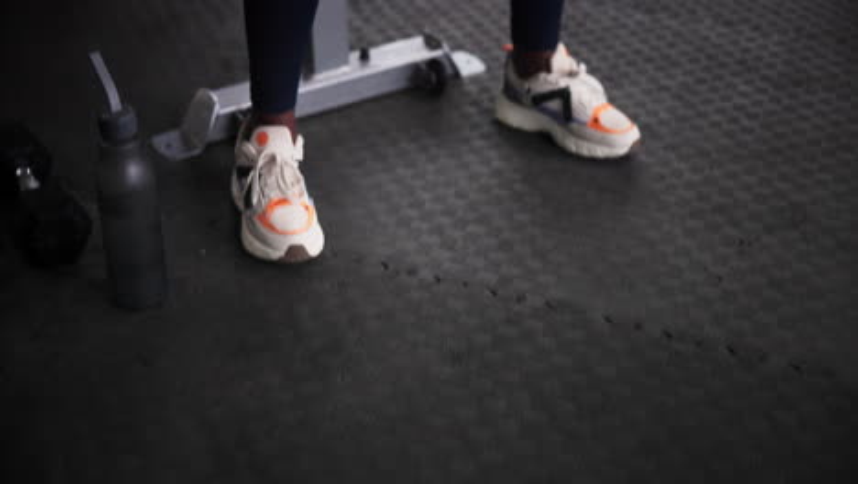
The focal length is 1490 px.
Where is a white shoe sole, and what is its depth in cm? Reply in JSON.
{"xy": [556, 131], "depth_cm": 218.2}
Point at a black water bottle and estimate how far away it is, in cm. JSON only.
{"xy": [129, 208], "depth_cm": 176.2}
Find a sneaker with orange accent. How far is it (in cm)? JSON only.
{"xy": [567, 109], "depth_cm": 215.5}
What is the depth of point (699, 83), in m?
2.356
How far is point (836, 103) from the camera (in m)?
2.310
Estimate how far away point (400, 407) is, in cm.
175.7
